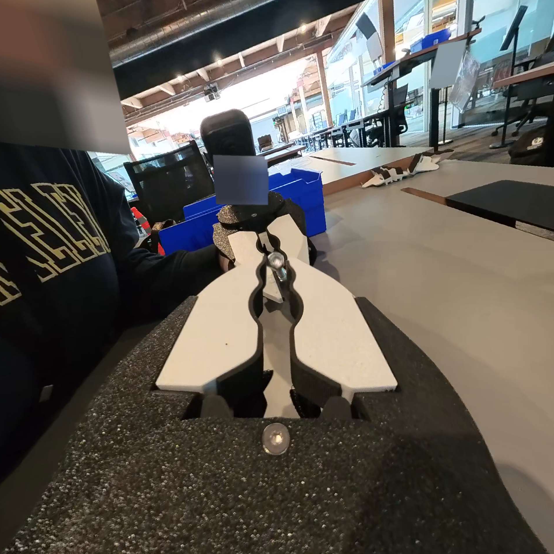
1. At what distance from the camera does pixel (65, 174) appear, in m? Number only.
0.264
2. At what distance from the camera does pixel (469, 345) appear, in m? Number only.
0.170
3. At what distance from the camera does pixel (369, 214) appear, in m? Number only.
0.442
4. At what distance from the camera does pixel (11, 195) appear, in m? Number only.
0.204
5. At what distance from the camera does pixel (404, 129) appear, in m? Number only.
3.799
6. At what distance from the camera does pixel (150, 186) appear, in m? Number only.
1.405
7. quick q: pixel (360, 228) under 0.21 meters from the cam? True or false?
false
8. How far do you reckon pixel (65, 174) is from pixel (11, 195), in m? Number only.
0.075
